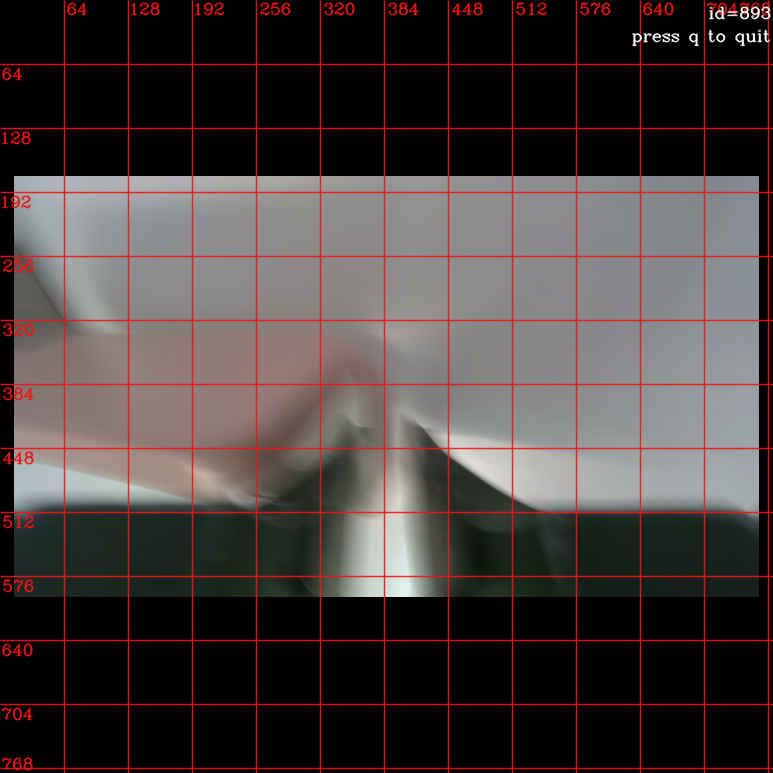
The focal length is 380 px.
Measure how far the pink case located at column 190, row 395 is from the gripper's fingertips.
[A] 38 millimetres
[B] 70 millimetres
[B]

